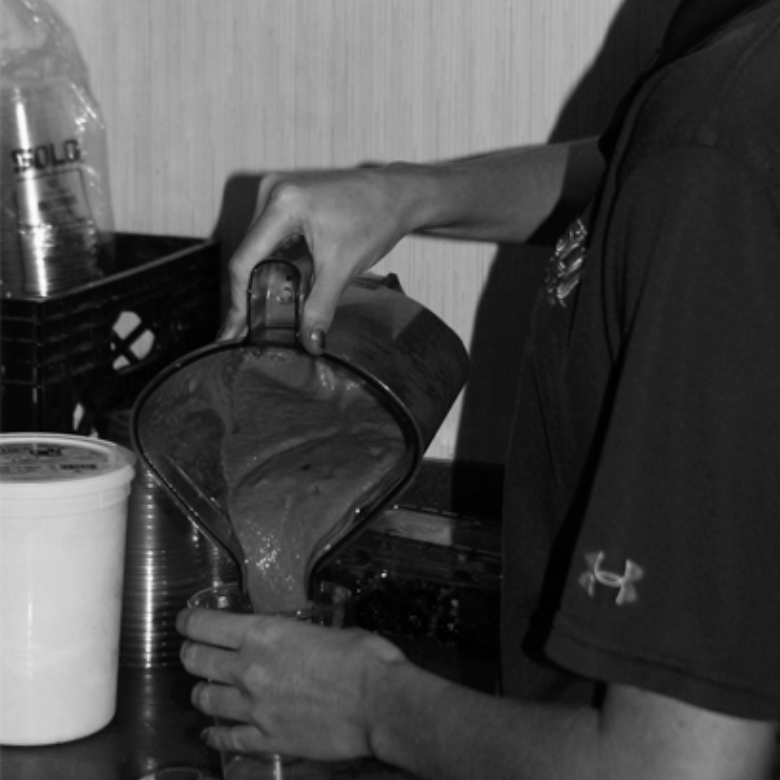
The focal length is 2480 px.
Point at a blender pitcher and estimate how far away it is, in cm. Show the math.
Position in the image: (301, 425)
Endpoints: (197, 524), (427, 310)
Apparent size = √((427 - 197)² + (524 - 310)²) = 314 px
True size ≈ 19.6 cm
Depth = focal length · true size / apparent size = 2480 · 19.6 / 314 = 154.8 cm
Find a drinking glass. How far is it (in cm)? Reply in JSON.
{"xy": [276, 767], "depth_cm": 154.4}
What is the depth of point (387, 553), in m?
1.779
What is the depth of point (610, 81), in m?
1.963
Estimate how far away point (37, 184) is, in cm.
197.0
